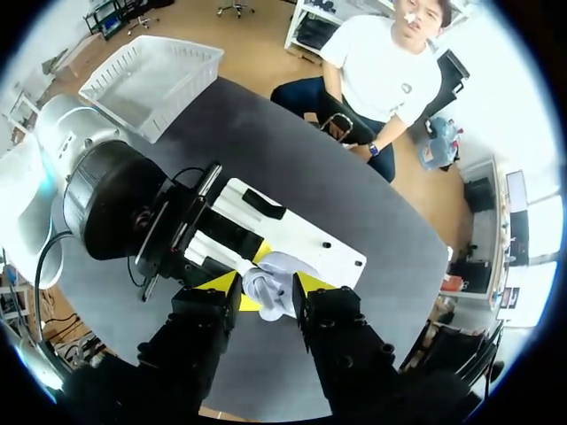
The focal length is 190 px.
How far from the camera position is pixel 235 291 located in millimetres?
92

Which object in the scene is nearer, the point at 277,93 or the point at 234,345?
the point at 234,345

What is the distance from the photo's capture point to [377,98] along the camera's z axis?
53.7cm

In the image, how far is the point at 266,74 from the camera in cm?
128.3

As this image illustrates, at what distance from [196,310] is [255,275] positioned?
0.060 m

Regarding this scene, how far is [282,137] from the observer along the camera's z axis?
0.347m

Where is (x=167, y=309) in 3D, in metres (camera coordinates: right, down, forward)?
(-0.184, 0.181, 0.255)

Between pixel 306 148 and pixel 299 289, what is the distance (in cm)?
30.7

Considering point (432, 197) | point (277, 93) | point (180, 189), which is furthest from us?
point (432, 197)

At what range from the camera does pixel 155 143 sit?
0.300m

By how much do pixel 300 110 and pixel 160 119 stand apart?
0.627 metres

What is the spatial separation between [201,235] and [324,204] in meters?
0.222

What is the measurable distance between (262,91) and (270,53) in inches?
23.12

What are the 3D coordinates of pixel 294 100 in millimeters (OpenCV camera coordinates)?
(91, -449, 702)

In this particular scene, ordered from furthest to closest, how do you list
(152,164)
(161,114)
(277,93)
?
1. (277,93)
2. (161,114)
3. (152,164)

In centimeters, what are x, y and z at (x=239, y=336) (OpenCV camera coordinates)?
(-5.9, 23.0, 26.8)

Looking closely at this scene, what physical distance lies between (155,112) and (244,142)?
0.571 feet

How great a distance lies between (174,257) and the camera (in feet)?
0.419

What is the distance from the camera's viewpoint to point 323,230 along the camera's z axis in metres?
0.328

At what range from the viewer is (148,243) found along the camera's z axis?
0.380 feet

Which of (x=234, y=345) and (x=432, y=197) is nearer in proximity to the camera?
(x=234, y=345)

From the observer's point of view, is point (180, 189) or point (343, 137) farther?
point (343, 137)

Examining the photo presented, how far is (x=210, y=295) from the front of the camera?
7.8cm
